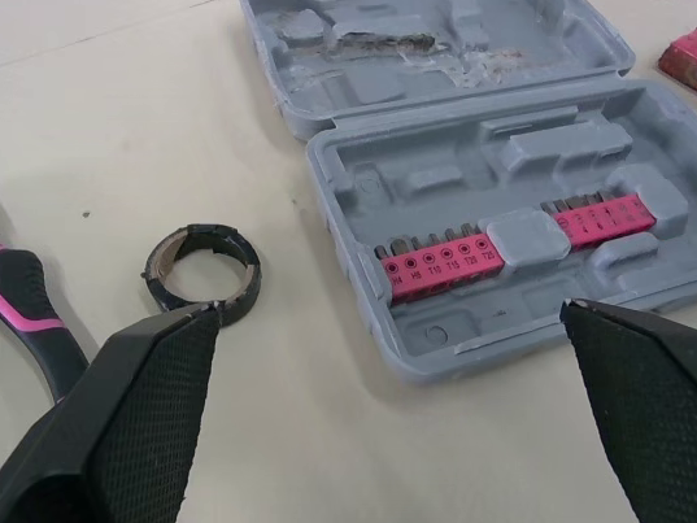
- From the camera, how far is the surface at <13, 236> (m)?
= 0.217
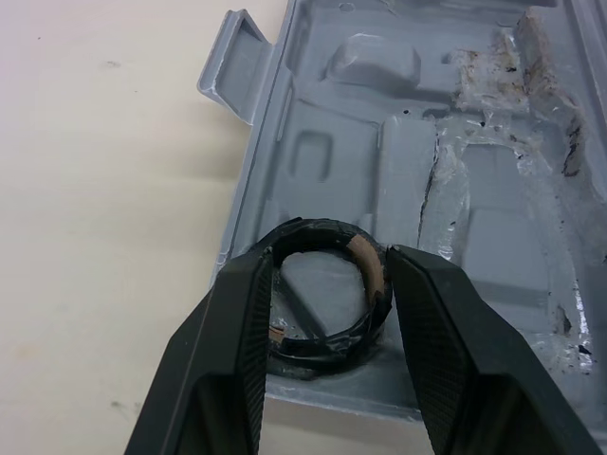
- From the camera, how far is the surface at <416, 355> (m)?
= 0.078
